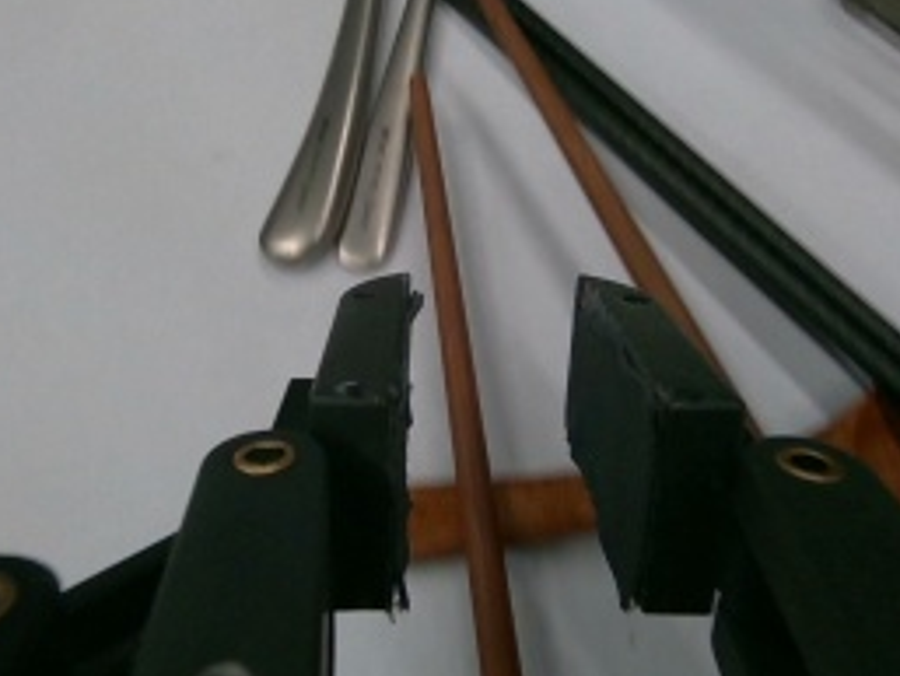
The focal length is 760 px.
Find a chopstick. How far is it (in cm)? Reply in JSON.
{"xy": [768, 257], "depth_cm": 15.3}
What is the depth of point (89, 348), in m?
0.169
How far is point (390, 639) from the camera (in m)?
0.131
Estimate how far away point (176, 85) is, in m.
0.209
